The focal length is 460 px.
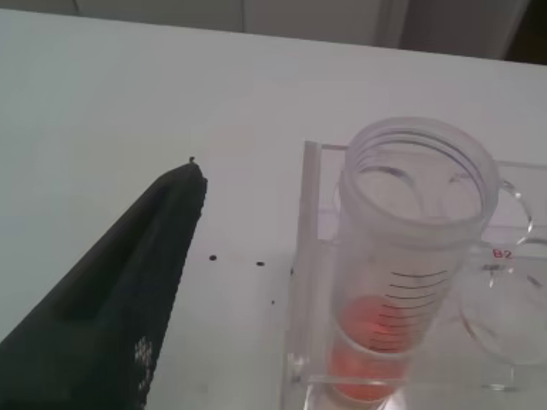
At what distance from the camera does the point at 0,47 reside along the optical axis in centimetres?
28.4

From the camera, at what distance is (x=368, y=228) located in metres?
0.09

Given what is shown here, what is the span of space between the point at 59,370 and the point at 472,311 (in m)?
0.10

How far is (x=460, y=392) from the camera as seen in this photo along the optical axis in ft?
0.55

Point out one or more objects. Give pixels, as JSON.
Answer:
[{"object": "red-pigment tube", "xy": [405, 264]}]

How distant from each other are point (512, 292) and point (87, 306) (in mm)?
110

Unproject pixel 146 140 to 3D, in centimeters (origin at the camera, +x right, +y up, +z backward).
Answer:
(-6.3, 3.3, -24.4)

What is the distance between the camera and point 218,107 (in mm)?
260

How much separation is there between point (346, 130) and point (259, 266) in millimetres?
96

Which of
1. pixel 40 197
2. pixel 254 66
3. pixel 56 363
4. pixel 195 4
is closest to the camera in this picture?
pixel 56 363

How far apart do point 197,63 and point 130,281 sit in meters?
0.22

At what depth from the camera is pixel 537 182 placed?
0.487 ft

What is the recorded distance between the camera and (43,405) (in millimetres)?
68

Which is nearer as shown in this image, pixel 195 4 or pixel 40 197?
pixel 40 197

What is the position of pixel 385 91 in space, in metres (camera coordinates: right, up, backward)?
(0.068, 0.068, -0.272)

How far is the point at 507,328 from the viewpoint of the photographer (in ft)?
0.40

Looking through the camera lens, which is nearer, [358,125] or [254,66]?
[358,125]

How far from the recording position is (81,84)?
26.7cm
